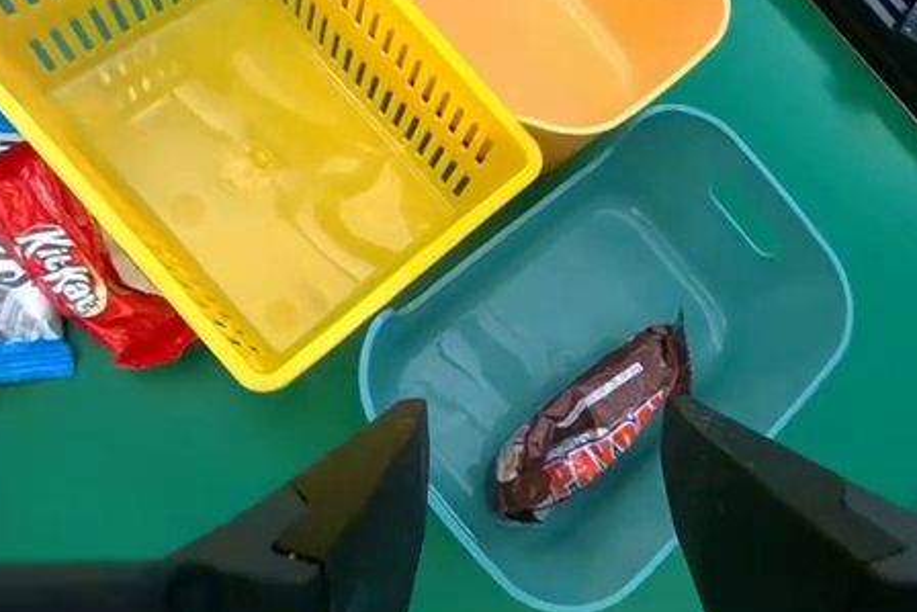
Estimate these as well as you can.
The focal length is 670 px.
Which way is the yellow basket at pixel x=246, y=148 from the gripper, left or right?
left

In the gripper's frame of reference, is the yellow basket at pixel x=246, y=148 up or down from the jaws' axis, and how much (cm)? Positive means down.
-3.0

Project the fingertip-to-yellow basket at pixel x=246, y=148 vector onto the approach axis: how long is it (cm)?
15.4

